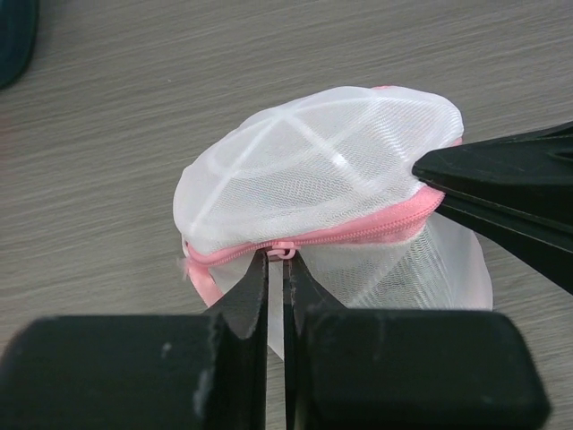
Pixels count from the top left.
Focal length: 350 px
Prompt: Going by depth from the camera, is the point at (389, 176) the nearer one relative to the point at (380, 330)? Format: JSON
Response: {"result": false}

Prompt: Quick one: the point at (195, 243) or the point at (149, 398), which is farther out from the camera? Format: JSON
Response: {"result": "point at (195, 243)"}

Prompt: The point at (185, 124) is less than 20 centimeters from camera, true? Format: JSON
Response: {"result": false}

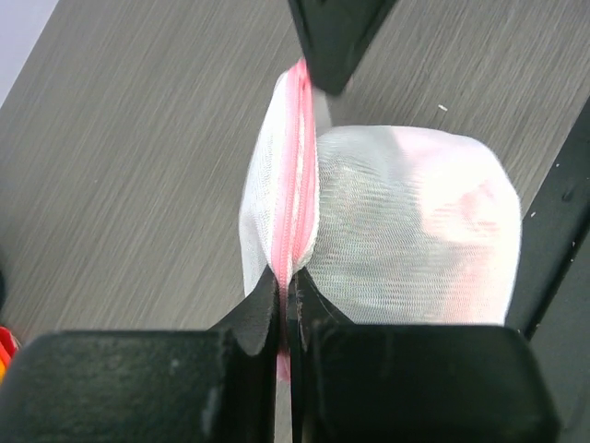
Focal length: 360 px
Prompt: Going by depth from the camera, is the point at (397, 264) the nearer one relative to the point at (63, 272)? Format: JSON
Response: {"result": true}

Prompt: Quick one: the point at (408, 201) or the point at (471, 92), which is farther out from the camera? Format: JSON
Response: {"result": "point at (471, 92)"}

Prompt: The point at (10, 121) is less than 30 centimeters from camera, true? Format: JSON
Response: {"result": false}

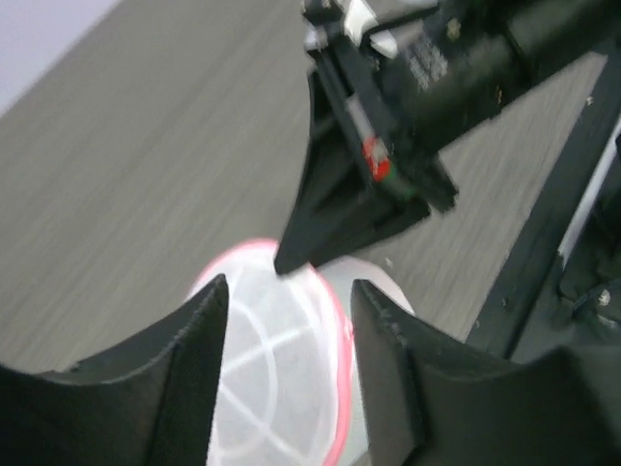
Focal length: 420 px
Prompt: Going by depth from the camera, is the point at (383, 372) the nearer one relative to the point at (412, 245)? Format: JSON
Response: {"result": true}

Prompt: Quick one: the point at (43, 58) or the point at (269, 155), which is farther out from the camera? Format: JSON
Response: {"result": "point at (43, 58)"}

Prompt: The point at (176, 246) is less than 80 centimeters from camera, true? Format: JSON
Response: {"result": true}

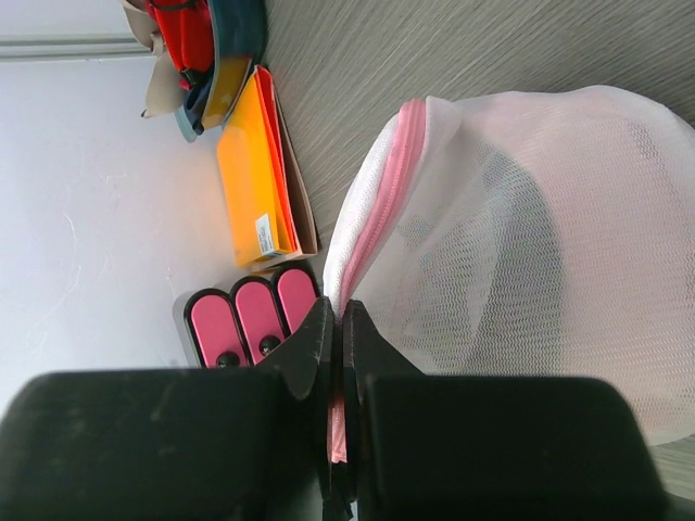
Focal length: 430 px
Prompt: Going by depth from the camera, is the point at (641, 292) the nearer one relative to the point at (370, 142)? Format: JSON
Response: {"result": true}

Prompt: Quick one: the point at (48, 331) or the point at (228, 26), which is farther out from the camera? Format: JSON
Response: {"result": "point at (48, 331)"}

Prompt: The point at (152, 253) is less than 34 centimeters from camera, true? Format: JSON
Response: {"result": false}

